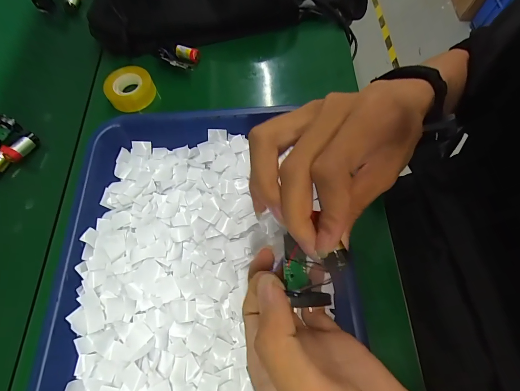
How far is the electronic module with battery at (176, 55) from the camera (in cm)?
36.5
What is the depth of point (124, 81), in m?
0.333
